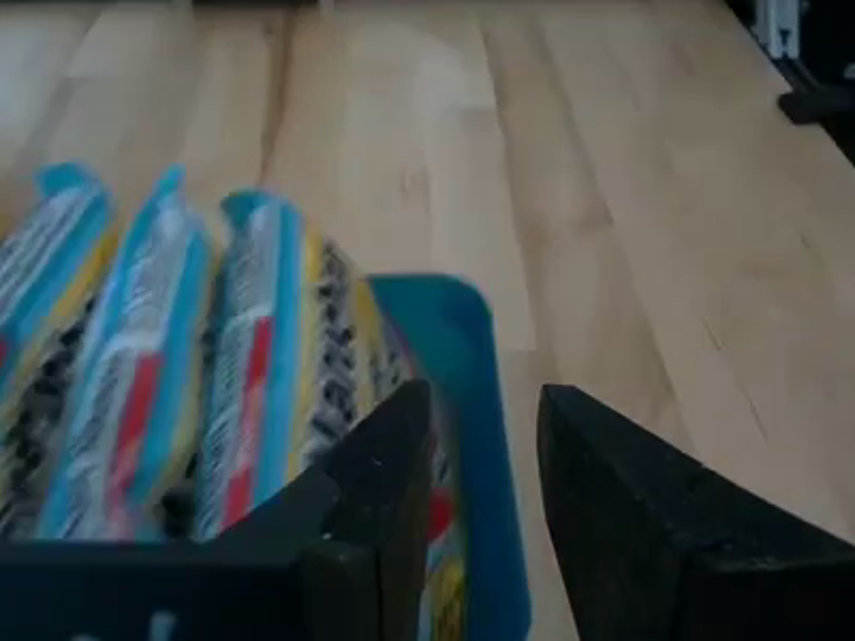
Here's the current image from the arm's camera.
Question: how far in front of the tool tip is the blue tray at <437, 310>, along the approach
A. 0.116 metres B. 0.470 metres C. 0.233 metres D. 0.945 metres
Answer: A. 0.116 metres

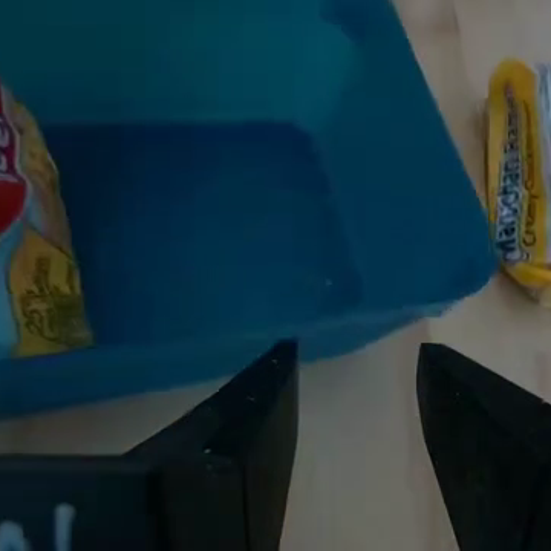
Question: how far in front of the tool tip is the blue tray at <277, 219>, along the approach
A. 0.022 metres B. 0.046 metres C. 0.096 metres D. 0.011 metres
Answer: C. 0.096 metres

